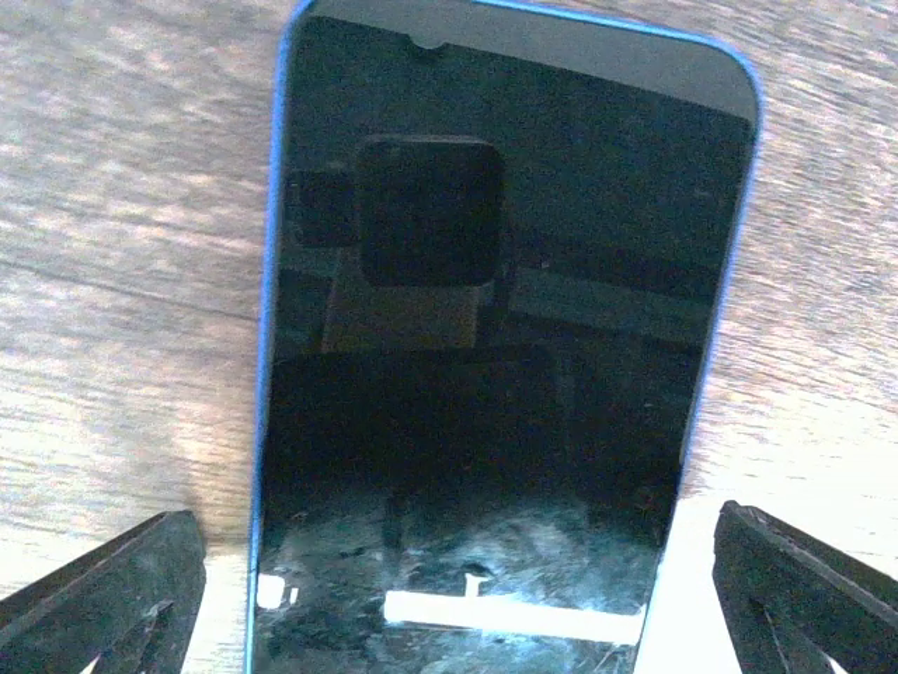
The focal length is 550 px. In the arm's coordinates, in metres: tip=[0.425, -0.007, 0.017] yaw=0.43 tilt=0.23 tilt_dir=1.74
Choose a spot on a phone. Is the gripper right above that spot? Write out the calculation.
Phone: pixel (510, 183)
Where the gripper would land: (456, 531)
Gap right in the image ≈ 0.009 m
Gap up in the image ≈ 0.060 m
Image right, in the arm's axes = (cos(yaw), sin(yaw)) = (cos(0.43), sin(0.43)) = (0.909, 0.417)
Image up, in the arm's axes = (-sin(yaw), cos(yaw)) = (-0.417, 0.909)
Move = gap right × image right + gap up × image up = 0.009 × (0.909, 0.417) + 0.060 × (-0.417, 0.909) = (-0.017, 0.058) m
Goal = tip + move = (0.425, -0.007) + (-0.017, 0.058) = (0.408, 0.051) m
Distance to move = √((-0.017)² + 0.058²) = 0.060 m
Lined up (within 0.02 m)? 0.060 ≥ 0.02, so no
